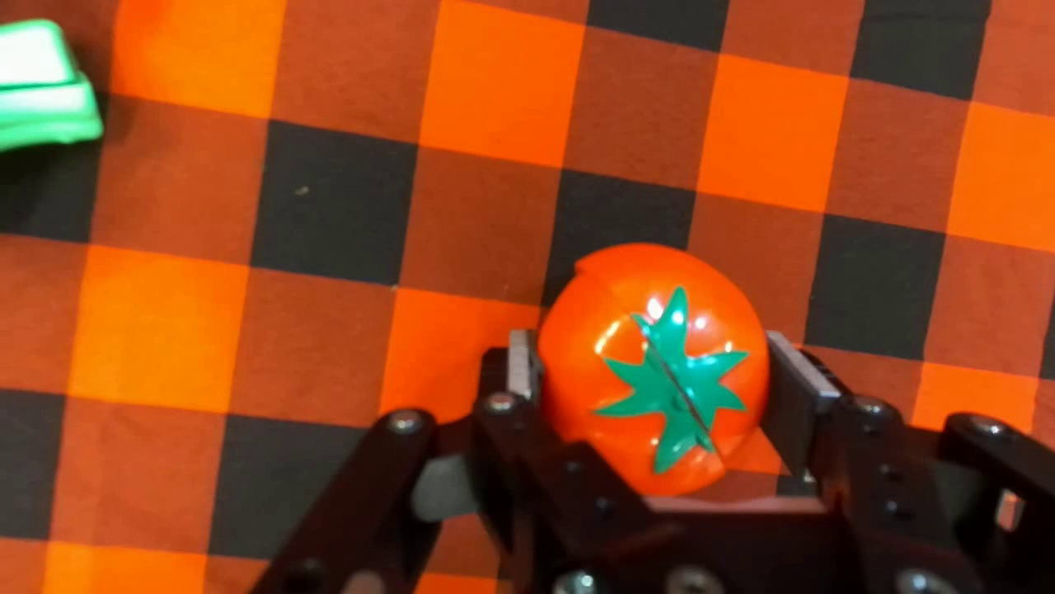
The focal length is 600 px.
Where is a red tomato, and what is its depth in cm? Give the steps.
Position in the image: (578, 354)
Edge pixels: (558, 298), (751, 432)
Size in the image = √((751 - 558)² + (432 - 298)²) = 235 px
True size ≈ 5.9 cm
Depth = focal length × true size / size in the image = 600 × 5.9 / 235 = 15.1 cm
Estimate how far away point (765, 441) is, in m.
0.188
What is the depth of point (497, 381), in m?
0.142
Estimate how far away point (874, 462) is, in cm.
9.9
